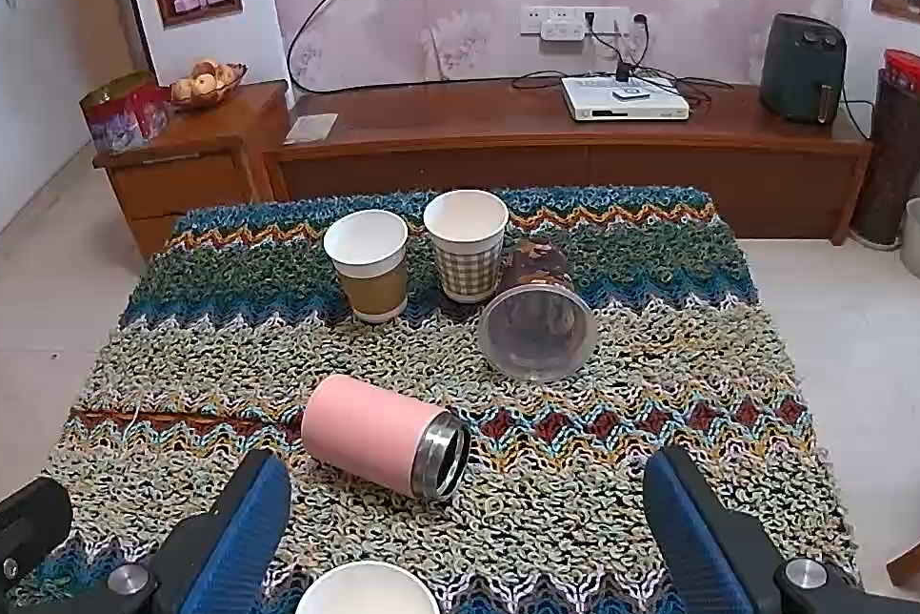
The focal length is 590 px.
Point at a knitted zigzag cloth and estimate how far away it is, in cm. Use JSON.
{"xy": [555, 542], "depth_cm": 36.1}
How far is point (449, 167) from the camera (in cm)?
151.6
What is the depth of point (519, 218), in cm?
63.7
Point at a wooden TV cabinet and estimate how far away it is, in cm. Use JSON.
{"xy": [555, 153], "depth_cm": 147.5}
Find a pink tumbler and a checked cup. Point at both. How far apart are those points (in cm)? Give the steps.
Pink tumbler: pixel (388, 436), depth ≈ 36.6 cm
Checked cup: pixel (470, 244), depth ≈ 48.3 cm
Offset across the image ≈ 14.2 cm
Depth offset = 48.3 - 36.6 = 11.7 cm
Distance = sqrt(offset across the image^2 + depth offset^2) = sqrt(14.2^2 + 11.7^2) = 18.4 cm
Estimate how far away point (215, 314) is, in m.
0.56
